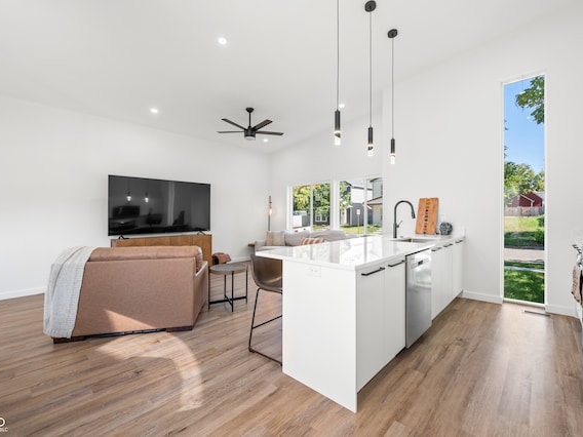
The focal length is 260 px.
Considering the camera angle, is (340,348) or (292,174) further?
(292,174)

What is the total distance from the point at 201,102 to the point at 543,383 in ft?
17.8

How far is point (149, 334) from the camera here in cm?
277

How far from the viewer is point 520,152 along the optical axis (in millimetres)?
3356

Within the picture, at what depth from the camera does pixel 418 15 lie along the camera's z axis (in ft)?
9.55

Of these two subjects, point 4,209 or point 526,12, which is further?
point 4,209

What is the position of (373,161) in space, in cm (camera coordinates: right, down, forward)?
(177, -122, 552)

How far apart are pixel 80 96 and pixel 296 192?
4.75 metres

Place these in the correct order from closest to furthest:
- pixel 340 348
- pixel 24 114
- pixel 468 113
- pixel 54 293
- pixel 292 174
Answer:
pixel 340 348 → pixel 54 293 → pixel 468 113 → pixel 24 114 → pixel 292 174

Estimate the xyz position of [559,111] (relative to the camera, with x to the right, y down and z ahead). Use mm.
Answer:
(3209, -1280, 2949)

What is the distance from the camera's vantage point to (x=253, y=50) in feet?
11.0

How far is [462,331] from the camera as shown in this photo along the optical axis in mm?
2610

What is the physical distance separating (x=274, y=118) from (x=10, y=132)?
4.17 meters

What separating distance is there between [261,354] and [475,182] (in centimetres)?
356

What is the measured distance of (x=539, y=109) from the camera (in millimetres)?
3227

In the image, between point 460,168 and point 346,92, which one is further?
point 346,92

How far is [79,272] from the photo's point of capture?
2600 millimetres

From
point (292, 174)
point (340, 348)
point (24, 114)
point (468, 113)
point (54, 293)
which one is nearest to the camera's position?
point (340, 348)

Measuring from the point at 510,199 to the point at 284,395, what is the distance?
377 cm

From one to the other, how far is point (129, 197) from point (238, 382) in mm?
4495

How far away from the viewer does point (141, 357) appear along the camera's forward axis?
233 cm

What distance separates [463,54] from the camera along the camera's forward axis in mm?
3659

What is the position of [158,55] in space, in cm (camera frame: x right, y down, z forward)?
(-165, -204, 338)
